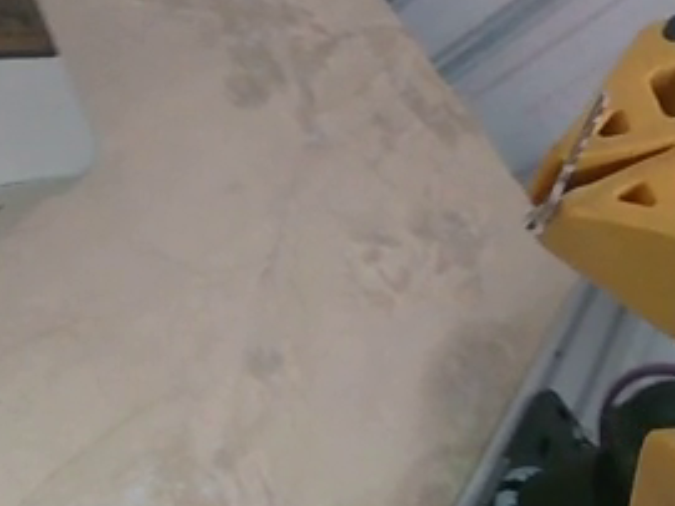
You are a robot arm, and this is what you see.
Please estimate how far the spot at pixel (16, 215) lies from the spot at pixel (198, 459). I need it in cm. ~13.8 centimeters
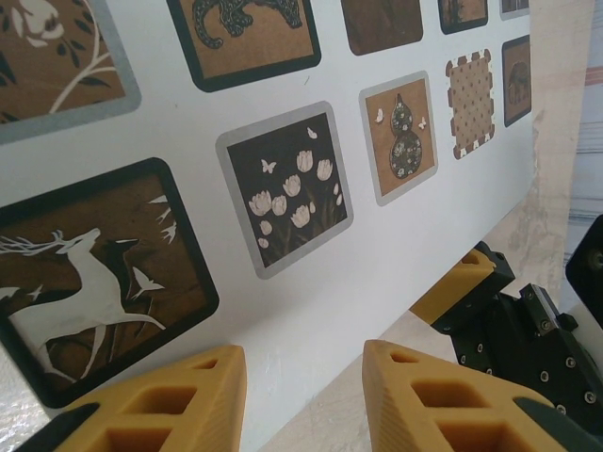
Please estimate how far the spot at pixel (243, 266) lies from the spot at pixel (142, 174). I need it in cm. ~3.3 centimeters
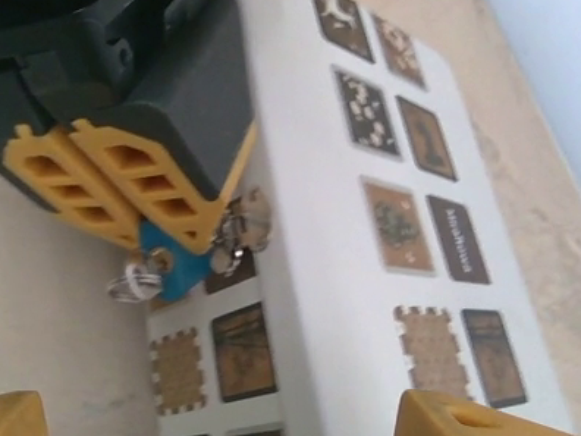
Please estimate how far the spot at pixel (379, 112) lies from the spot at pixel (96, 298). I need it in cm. ~15.0 centimeters
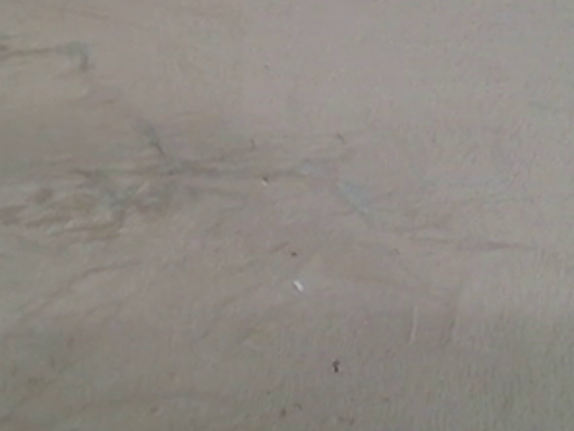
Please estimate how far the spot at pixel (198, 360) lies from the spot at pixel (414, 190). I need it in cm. ~7.8 centimeters
